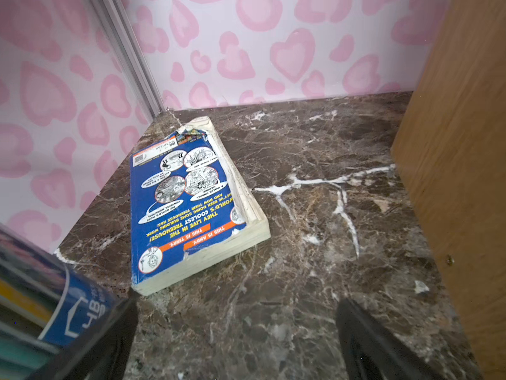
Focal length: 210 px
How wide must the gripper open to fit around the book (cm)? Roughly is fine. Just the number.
12
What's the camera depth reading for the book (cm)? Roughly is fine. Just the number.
21
